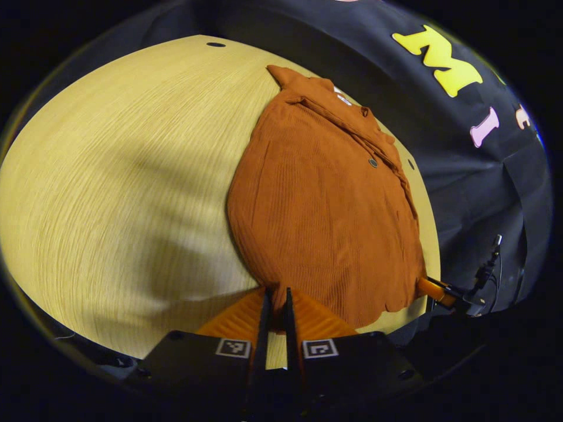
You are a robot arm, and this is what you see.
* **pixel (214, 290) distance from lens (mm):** 103
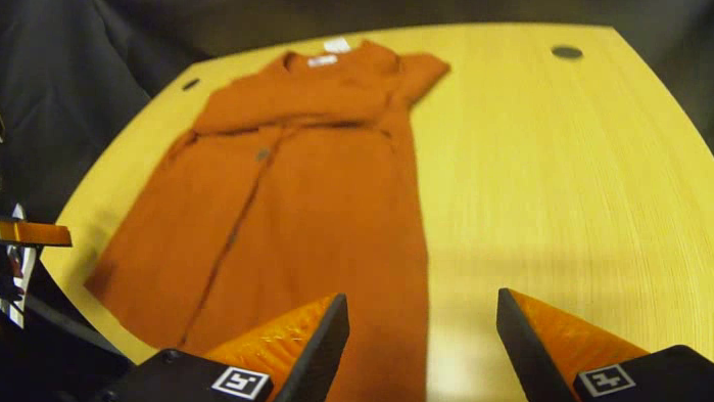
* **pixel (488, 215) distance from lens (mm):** 285
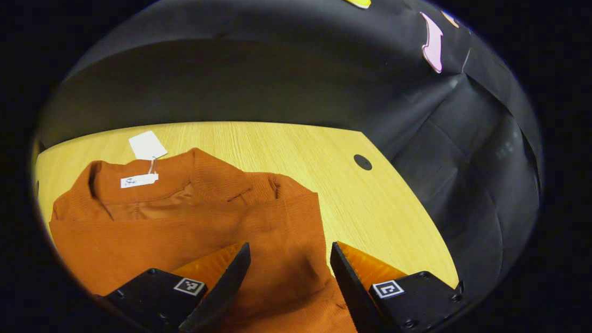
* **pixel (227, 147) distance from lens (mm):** 268
